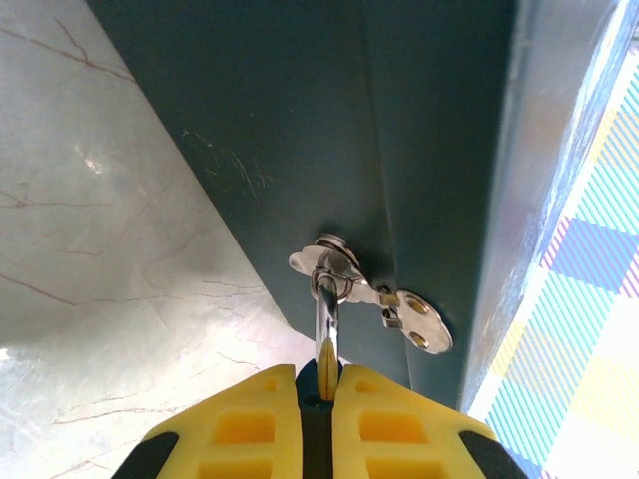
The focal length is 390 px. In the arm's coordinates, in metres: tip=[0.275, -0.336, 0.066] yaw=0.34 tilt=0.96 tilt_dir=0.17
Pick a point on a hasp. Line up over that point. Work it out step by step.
Hasp: pixel (344, 279)
Going straight down, the gripper lands at: (186, 310)
Offset right in the picture ≈ 0.012 m
Offset up in the picture ≈ 0.024 m
Picture right, in the arm's axes = (cos(yaw), sin(yaw)) = (cos(0.34), sin(0.34)) = (0.943, 0.333)
Picture up, in the arm's axes = (-sin(yaw), cos(yaw)) = (-0.333, 0.943)
Move = offset right · picture right + offset up · picture up = 0.012 · (0.943, 0.333) + 0.024 · (-0.333, 0.943) = (0.003, 0.027) m
Goal = tip + move = (0.275, -0.336) + (0.003, 0.027) = (0.278, -0.309) m
Distance to move = √(0.003² + 0.027²) = 0.027 m
Lined up already (within 0.02 m)? 0.027 ≥ 0.02, so no
